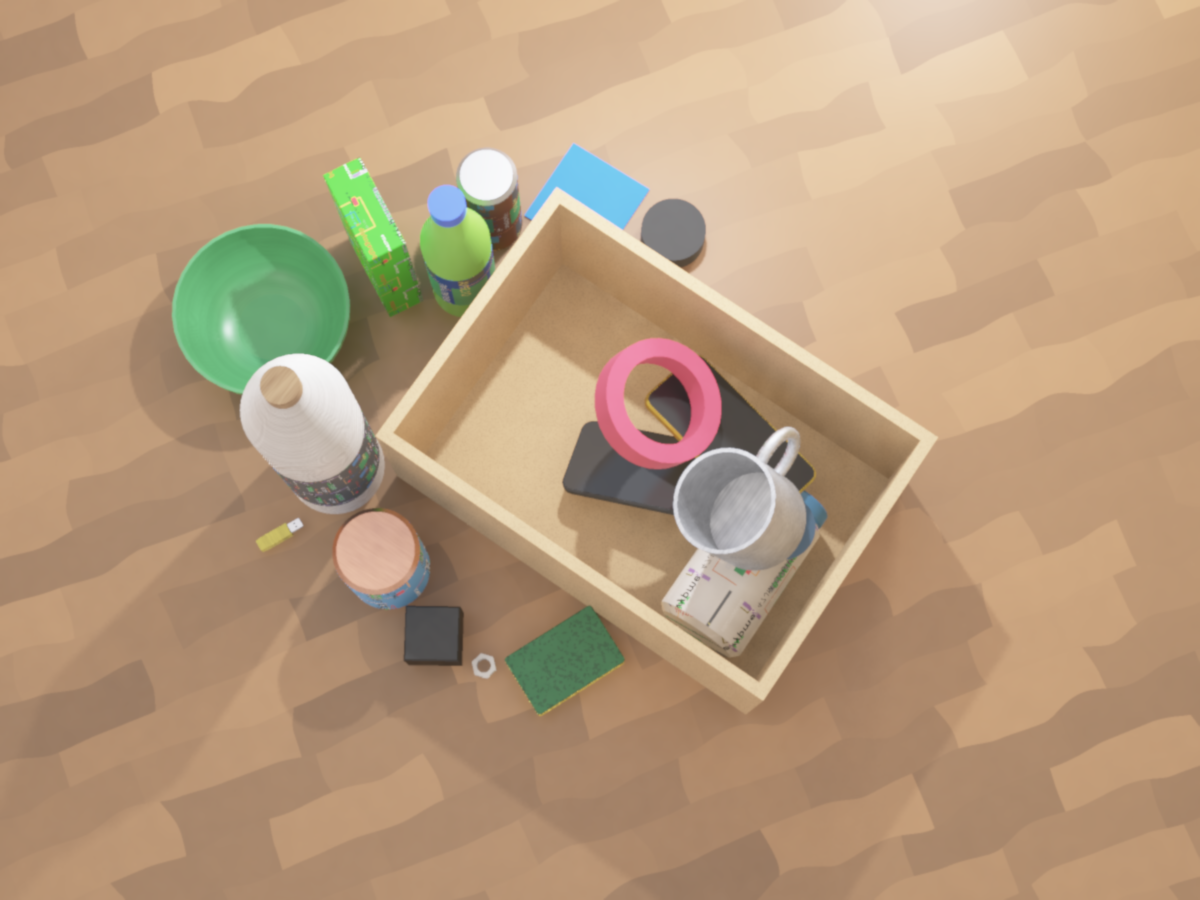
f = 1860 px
How far is the sponge seen at (564, 660) from the plug seen at (278, 535)? I need it in feet. Digits only. -> 0.9
Say the depth of the sponge seen at (564, 660). I need it in feet. Digits only. -> 5.3
Please determine how far apart the cap seen at (674, 231) and the box seen at (374, 236) are. I need it in feet. Digits only. -> 1.0
Can you tell how far the cap seen at (674, 231) is from the camera? I need it in feet. Digits only. -> 5.6
How far into the scene is pixel (217, 23), counting from the camera? I need it in feet. Digits only. -> 5.8
In three-dimensional space, how far apart are pixel (217, 23) and pixel (591, 564)? I need it in feet. Digits only. -> 2.1
Work out how far pixel (681, 544) is from the camera's viewpoint. I need it in feet. Digits only. -> 5.5
Distance between pixel (428, 619) and pixel (473, 278) please
I need it in feet. Digits only. -> 1.0
